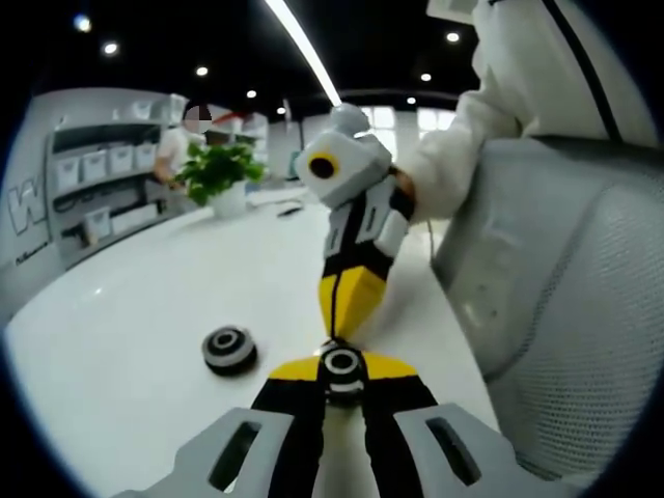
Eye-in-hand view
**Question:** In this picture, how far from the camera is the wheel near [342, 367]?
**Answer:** Depth: 120 mm.

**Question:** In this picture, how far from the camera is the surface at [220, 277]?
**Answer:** Depth: 281 mm.

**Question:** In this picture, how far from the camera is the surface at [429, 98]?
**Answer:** Depth: 3683 mm.

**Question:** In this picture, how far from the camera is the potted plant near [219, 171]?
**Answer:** Depth: 650 mm.

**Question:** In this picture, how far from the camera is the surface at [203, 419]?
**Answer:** Depth: 90 mm.

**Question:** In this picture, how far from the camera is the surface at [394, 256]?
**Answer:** Depth: 156 mm.

